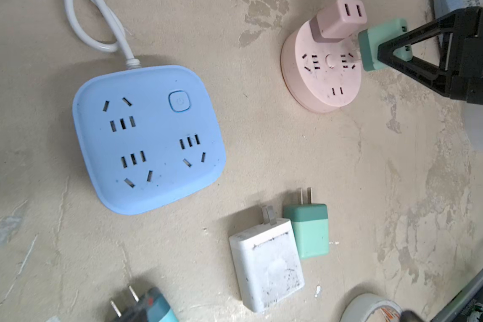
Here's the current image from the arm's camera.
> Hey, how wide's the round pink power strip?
Roughly 10 cm
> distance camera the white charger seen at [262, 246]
Roughly 24 cm
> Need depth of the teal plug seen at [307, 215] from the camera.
Roughly 27 cm
